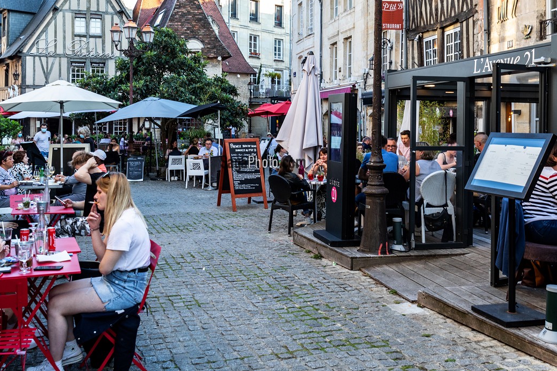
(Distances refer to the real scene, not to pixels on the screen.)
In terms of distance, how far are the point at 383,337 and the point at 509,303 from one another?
1.03m

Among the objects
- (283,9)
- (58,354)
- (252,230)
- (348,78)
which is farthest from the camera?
(283,9)

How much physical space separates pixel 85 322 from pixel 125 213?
0.74m

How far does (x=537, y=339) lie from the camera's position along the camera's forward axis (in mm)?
4562

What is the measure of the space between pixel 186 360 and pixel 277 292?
2040mm

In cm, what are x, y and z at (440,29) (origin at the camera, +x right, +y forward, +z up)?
(437, 1698, 422)

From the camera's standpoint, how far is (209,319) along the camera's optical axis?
5.52 metres

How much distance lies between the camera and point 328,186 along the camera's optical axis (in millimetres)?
8588

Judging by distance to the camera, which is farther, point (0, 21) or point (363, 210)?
point (0, 21)

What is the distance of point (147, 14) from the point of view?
130ft

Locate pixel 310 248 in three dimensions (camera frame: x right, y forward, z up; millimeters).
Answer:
(431, 8612, -862)

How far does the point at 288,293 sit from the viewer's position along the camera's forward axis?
21.0 feet

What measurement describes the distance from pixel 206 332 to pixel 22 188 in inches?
204

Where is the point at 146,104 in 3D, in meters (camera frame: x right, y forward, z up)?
(-3.89, 18.33, 2.39)

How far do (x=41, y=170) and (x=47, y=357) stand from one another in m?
7.06

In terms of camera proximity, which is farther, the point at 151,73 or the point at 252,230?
the point at 151,73

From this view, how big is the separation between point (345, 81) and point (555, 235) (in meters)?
19.4

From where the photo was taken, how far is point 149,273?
6766 mm

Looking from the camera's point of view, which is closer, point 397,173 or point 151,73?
point 397,173

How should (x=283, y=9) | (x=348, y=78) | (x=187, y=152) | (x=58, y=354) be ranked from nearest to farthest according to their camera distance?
1. (x=58, y=354)
2. (x=187, y=152)
3. (x=348, y=78)
4. (x=283, y=9)

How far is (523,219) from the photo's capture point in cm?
536

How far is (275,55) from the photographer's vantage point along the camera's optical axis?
152 feet

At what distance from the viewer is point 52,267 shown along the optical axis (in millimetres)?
3990
